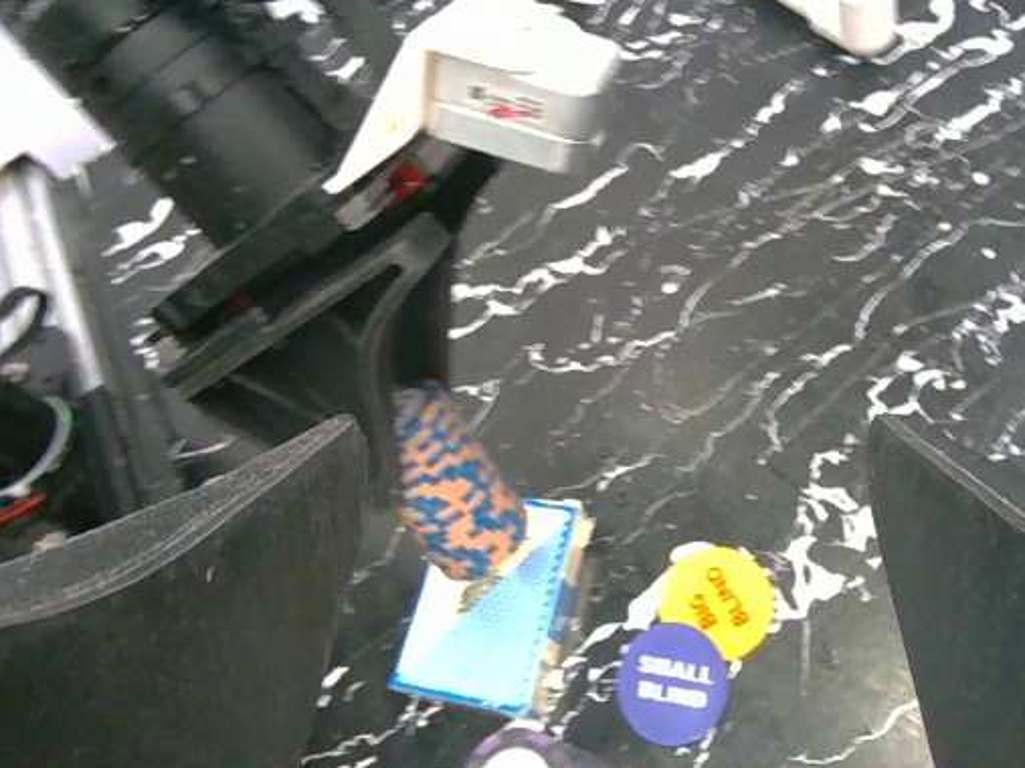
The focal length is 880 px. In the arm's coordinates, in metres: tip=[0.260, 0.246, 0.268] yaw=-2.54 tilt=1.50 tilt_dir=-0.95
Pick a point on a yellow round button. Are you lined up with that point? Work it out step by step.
Yellow round button: pixel (720, 585)
Going straight down, the gripper lands at: (766, 715)
Gap right in the picture ≈ -0.015 m
Gap up in the picture ≈ 0.053 m
Picture right, in the arm's axes = (cos(yaw), sin(yaw)) = (cos(-2.54), sin(-2.54)) = (-0.824, -0.566)
Picture up, in the arm's axes = (-sin(yaw), cos(yaw)) = (0.566, -0.824)
Move = gap right × picture right + gap up × picture up = -0.015 × (-0.824, -0.566) + 0.053 × (0.566, -0.824) = (0.042, -0.035) m
Target = tip + move = (0.260, 0.246) + (0.042, -0.035) = (0.302, 0.211) m
Distance to move = √(0.042² + (-0.035)²) = 0.055 m
Lined up (within 0.02 m)? 0.055 ≥ 0.02, so no
